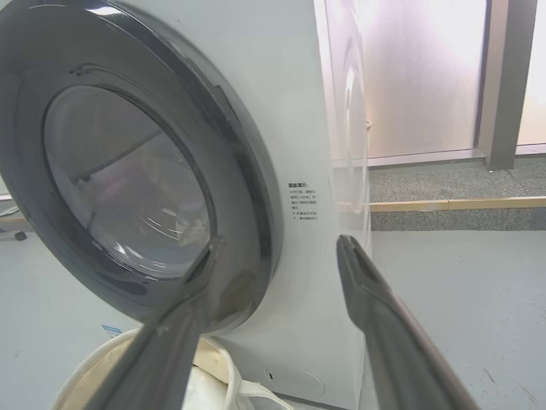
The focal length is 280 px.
**Question:** How far does the camera sit from the door at column 124, row 177 (cm)?
**Answer:** The camera sees the door at column 124, row 177 at a depth of 48.5cm.

**Question:** How far does the camera sit from the spot at pixel column 421, row 94 (cm)?
**Answer:** The camera sees the spot at pixel column 421, row 94 at a depth of 105.8cm.

**Question:** How far does the camera sit from the spot at pixel column 474, row 84 (cm)?
**Answer:** The camera sees the spot at pixel column 474, row 84 at a depth of 98.7cm.

**Question:** How far does the camera sit from the spot at pixel column 422, row 97 (cm)?
**Answer:** The camera sees the spot at pixel column 422, row 97 at a depth of 106.2cm.

**Question:** How far does the camera sit from the spot at pixel column 531, row 49 (cm)?
**Answer:** The camera sees the spot at pixel column 531, row 49 at a depth of 82.7cm.

**Question:** How far does the camera sit from the spot at pixel column 400, row 43 (cm)?
**Answer:** The camera sees the spot at pixel column 400, row 43 at a depth of 100.1cm.

**Question:** Work out which of the spot at pixel column 75, row 123 and the spot at pixel column 492, row 90 is closer to the camera.
**Answer:** From the camera's viewpoint, the closer of the spot at pixel column 75, row 123 and the spot at pixel column 492, row 90 is the spot at pixel column 75, row 123.

